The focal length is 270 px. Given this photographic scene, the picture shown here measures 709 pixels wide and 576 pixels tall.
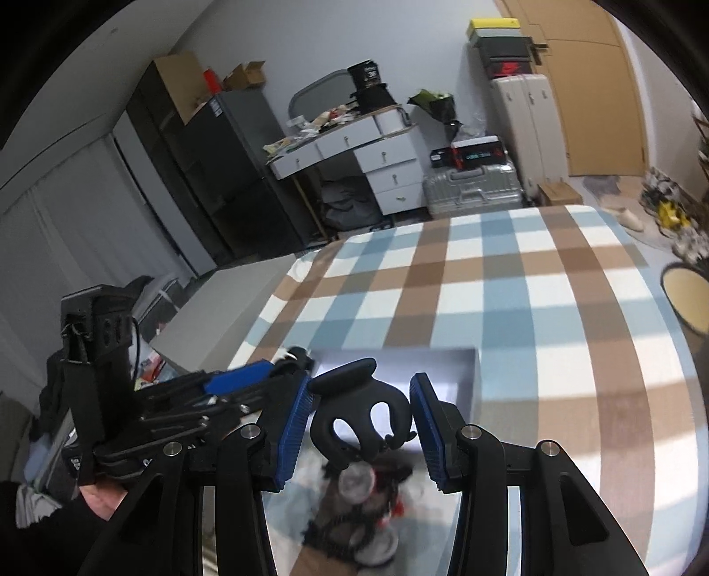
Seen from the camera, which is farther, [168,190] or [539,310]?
[168,190]

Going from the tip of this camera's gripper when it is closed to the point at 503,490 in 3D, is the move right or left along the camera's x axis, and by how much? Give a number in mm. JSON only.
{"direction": "right", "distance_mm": 33}

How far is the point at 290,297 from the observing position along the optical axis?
0.56 meters

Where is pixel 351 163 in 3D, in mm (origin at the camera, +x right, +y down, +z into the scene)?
(-87, -1089, 1850)

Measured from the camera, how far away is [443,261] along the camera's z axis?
17.32 inches

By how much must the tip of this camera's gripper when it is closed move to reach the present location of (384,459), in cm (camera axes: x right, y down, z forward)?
(1.8, 9.7, 8.6)

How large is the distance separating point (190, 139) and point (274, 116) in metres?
0.72

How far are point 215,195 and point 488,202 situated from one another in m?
2.08

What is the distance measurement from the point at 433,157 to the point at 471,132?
312mm

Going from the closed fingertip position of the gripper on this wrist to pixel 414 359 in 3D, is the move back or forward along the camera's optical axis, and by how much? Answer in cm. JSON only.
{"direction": "forward", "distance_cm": 12.8}

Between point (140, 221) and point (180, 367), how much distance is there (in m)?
3.06

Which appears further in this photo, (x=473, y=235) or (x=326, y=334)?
(x=473, y=235)

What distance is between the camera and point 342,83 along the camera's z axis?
1.40 m

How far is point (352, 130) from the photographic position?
4.229 ft

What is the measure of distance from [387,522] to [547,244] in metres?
0.44

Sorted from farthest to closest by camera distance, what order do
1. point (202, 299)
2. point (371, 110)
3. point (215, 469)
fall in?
point (371, 110)
point (202, 299)
point (215, 469)

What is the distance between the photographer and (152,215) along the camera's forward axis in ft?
7.84

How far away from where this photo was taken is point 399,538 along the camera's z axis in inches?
6.66

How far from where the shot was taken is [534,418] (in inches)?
7.91

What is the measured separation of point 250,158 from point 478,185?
147.7 cm

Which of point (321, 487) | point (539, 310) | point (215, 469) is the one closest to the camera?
point (215, 469)

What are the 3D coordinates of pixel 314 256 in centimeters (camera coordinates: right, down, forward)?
(-11.9, -12.6, 65.6)

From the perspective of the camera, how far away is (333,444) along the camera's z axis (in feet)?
0.35

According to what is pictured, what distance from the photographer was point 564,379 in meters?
0.21

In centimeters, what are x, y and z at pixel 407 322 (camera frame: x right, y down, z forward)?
(6.0, 2.0, 37.0)

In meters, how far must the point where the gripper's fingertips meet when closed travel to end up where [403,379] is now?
0.17

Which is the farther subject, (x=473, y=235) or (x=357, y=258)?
(x=357, y=258)
